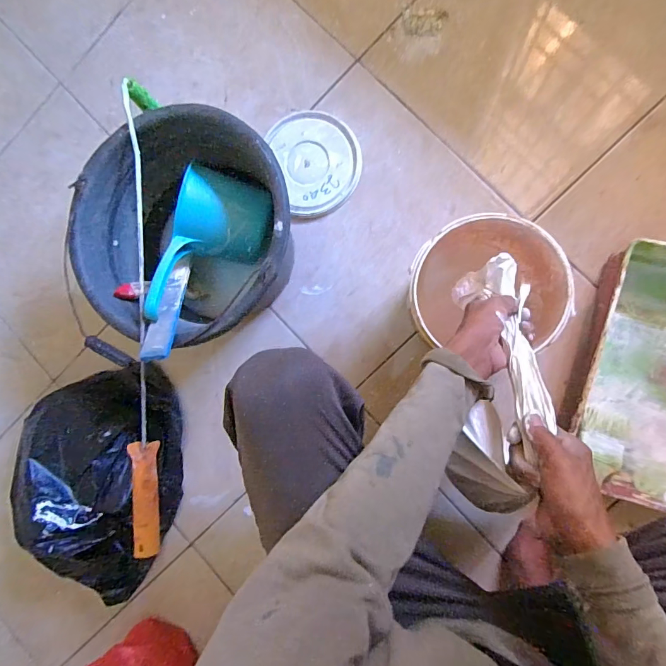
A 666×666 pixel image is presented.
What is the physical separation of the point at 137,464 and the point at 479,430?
1.348 ft

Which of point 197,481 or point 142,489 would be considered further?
point 197,481

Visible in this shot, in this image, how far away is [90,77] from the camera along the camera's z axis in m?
0.78

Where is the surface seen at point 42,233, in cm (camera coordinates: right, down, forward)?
(-58.7, -20.2, 83.3)

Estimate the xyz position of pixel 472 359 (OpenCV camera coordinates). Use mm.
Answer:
(140, 26, 414)

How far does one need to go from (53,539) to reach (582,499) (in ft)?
2.31

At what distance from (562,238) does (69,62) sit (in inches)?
37.47

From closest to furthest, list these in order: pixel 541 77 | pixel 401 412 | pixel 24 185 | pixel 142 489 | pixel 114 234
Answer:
pixel 401 412 < pixel 142 489 < pixel 114 234 < pixel 541 77 < pixel 24 185

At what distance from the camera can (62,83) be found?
79.4 centimetres

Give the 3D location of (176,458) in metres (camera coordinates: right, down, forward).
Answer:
(-0.284, 0.228, 0.748)

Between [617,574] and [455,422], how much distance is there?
162 mm

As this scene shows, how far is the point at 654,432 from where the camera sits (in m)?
0.60

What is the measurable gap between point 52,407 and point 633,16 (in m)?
1.13

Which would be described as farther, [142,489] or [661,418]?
[661,418]

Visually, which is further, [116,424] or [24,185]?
[24,185]

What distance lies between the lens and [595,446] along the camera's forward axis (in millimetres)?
591

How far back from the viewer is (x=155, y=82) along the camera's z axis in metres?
0.75

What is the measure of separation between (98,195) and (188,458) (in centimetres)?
45.5

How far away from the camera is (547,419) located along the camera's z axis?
15.75 inches

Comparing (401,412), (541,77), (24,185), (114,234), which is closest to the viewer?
(401,412)

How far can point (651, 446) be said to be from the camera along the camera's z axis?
59.6 cm

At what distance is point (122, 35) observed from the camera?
30.26 inches

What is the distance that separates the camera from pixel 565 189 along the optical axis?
0.66 meters
